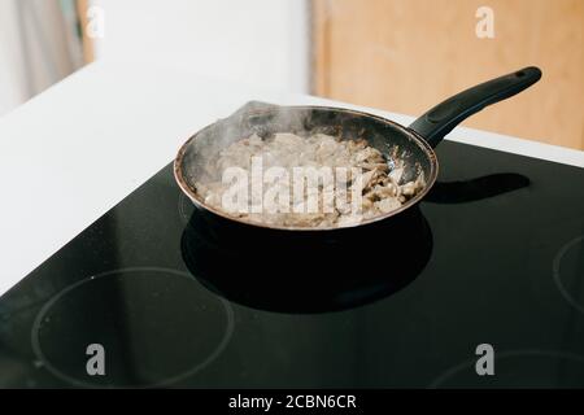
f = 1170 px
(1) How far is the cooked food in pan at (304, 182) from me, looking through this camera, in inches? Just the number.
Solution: 43.5
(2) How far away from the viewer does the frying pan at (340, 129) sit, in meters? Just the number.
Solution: 1.191
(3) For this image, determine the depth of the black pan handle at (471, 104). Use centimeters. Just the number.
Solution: 115.0
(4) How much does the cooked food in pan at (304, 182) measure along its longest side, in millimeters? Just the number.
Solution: 212
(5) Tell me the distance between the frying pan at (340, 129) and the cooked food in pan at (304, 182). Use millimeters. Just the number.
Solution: 109
